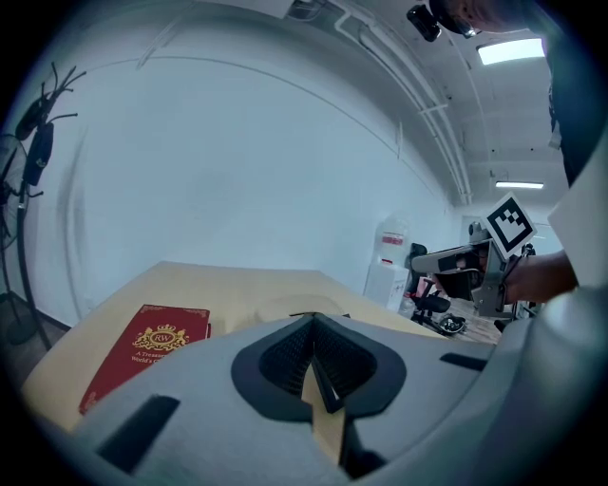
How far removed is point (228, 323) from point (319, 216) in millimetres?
839

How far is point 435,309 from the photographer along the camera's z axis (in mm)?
1300

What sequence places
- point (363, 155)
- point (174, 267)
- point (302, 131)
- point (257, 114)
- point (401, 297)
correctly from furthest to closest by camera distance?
point (401, 297)
point (363, 155)
point (302, 131)
point (257, 114)
point (174, 267)

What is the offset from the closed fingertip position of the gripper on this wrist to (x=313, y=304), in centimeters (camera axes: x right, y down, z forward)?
(0.5, 10.3, 24.2)

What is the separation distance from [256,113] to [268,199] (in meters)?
0.582

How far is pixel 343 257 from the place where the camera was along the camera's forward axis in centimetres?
115.0

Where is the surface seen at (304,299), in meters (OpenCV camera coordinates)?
(-0.009, 0.150, 0.367)

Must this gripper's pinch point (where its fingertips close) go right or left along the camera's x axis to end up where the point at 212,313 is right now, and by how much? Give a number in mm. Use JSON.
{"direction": "left", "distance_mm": 279}

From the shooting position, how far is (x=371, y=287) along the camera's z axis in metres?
1.269

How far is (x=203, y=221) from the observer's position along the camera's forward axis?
66.8 cm

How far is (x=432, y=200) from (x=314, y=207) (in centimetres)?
249.1

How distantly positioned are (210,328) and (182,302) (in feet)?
0.525

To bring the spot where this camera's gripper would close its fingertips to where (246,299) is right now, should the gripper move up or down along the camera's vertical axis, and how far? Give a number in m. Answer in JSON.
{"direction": "down", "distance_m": 0.145}

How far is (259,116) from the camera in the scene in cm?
70.4

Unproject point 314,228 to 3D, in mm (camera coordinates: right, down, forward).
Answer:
(49, -106, 993)

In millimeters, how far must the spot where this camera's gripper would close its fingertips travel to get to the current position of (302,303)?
260

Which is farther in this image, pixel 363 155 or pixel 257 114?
pixel 363 155

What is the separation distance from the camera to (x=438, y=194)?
2.194 m

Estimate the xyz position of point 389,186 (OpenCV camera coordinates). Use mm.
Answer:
(861, -607, 1349)

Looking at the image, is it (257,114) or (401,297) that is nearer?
(257,114)

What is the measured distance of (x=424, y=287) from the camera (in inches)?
56.22

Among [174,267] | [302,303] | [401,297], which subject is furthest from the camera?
[401,297]

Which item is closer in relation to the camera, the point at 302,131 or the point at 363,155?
the point at 302,131

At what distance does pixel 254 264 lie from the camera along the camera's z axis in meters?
0.830

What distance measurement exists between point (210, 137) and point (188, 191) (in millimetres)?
332

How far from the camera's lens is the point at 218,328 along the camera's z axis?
29.1 cm

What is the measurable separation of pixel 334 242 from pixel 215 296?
865 millimetres
